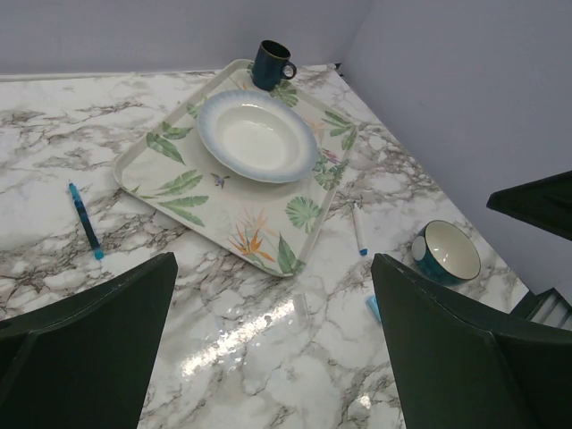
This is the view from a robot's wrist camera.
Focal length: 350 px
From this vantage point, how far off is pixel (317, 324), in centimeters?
48.1 cm
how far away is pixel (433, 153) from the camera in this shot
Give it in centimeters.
82.7 cm
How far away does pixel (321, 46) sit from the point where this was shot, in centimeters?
85.8 cm
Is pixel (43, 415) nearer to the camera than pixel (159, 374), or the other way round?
pixel (43, 415)
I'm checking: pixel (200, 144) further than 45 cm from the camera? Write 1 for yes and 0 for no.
1
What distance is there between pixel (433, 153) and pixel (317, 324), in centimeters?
55.0 cm
